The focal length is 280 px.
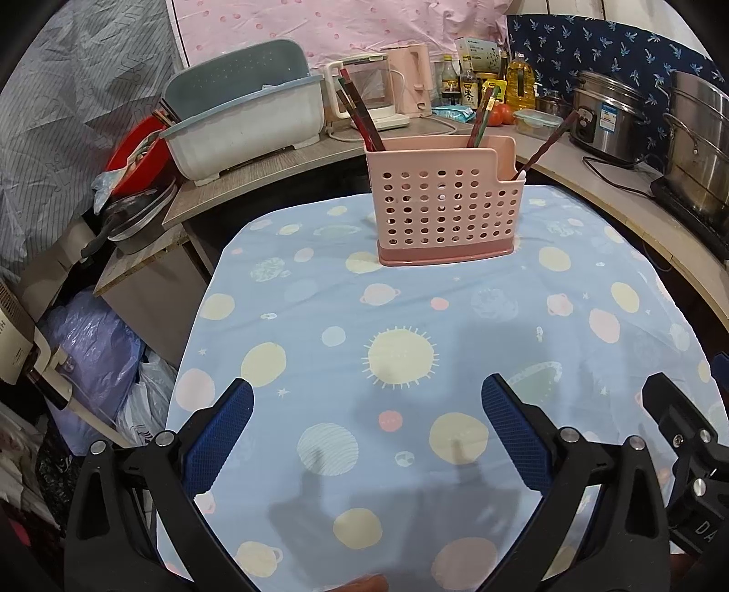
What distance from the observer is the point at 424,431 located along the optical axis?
0.20m

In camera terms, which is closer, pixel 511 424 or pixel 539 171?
pixel 511 424

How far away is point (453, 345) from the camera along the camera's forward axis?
255mm

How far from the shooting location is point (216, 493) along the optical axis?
0.563ft

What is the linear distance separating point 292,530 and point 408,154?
345mm

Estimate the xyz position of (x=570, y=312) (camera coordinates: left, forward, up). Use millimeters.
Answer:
(-231, 255, -18)

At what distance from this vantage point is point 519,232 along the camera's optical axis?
0.36 meters

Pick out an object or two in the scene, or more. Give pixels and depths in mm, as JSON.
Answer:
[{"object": "pale dish tub", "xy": [246, 122], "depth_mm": 494}, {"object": "dark chopstick", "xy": [545, 148], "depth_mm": 236}, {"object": "light blue tablecloth", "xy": [409, 327], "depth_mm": 278}, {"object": "pink utensil holder", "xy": [449, 202], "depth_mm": 285}]

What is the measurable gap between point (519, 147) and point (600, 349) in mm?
566

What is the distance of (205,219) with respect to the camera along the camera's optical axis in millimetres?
582

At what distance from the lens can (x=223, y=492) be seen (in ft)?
0.57

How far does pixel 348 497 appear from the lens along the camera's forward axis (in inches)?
6.71

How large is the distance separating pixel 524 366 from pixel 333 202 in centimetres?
41.7

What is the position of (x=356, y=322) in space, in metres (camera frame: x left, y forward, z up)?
(0.009, 0.291, -0.027)

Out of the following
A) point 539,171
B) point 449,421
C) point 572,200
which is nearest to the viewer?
point 449,421

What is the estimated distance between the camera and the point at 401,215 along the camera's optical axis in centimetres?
30.2

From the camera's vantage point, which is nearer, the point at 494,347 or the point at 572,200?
the point at 494,347

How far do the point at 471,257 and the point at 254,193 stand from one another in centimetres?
49.4
